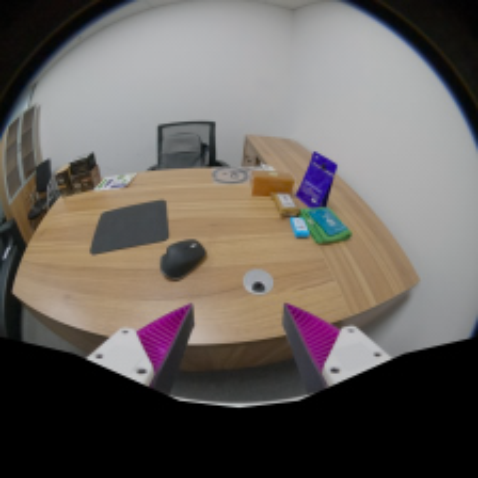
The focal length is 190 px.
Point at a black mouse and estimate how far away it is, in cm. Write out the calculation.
Position in the image: (180, 257)
Endpoints: (169, 246), (190, 267)
Size in the image = √((190 - 169)² + (267 - 246)²) = 30 px
True size ≈ 6.7 cm
Distance = focal length · true size / size in the image = 190 · 6.7 / 30 = 42.4 cm
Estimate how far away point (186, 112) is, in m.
1.466
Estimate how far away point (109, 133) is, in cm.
139.4
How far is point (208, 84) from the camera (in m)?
1.287
